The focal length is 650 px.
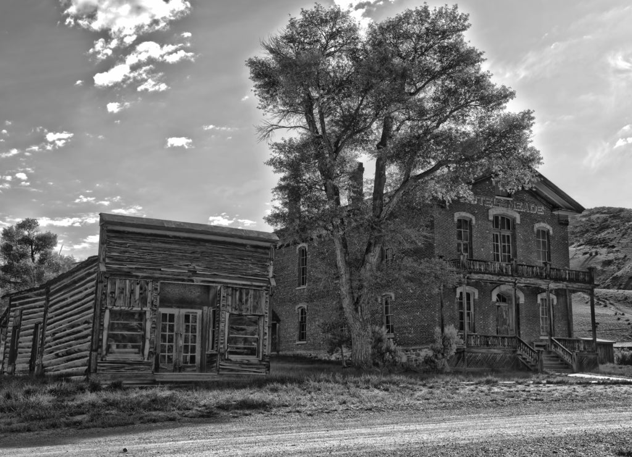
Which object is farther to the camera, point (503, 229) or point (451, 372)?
point (503, 229)

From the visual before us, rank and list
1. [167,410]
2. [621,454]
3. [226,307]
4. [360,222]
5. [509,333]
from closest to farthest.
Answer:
[621,454]
[167,410]
[226,307]
[360,222]
[509,333]

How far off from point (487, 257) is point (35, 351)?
798 inches

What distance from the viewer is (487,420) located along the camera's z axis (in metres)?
11.5

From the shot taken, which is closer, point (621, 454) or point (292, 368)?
point (621, 454)

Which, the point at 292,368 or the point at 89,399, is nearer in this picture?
the point at 89,399

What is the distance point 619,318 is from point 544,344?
2141cm

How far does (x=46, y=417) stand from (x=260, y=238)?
9.72 metres

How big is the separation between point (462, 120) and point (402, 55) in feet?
11.9

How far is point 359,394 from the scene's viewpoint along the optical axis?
50.4ft

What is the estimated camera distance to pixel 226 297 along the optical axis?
19.5 m

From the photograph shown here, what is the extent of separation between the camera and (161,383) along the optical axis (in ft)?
59.1

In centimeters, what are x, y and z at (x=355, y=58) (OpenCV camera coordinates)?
(152, -659, 2538)

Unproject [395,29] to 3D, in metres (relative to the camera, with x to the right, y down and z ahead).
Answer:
(3.06, -7.65, 25.16)

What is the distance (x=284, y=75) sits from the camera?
24.4 meters

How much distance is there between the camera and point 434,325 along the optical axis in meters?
28.3

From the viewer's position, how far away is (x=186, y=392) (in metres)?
14.7

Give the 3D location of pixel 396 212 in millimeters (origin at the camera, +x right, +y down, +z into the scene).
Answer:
(3237, -657, 26234)

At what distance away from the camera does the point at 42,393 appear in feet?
45.8

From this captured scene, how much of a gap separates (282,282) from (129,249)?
66.0ft

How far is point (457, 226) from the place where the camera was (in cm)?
3080

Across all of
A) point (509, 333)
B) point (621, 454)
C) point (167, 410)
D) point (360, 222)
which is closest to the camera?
point (621, 454)

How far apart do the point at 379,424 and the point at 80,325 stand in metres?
11.7
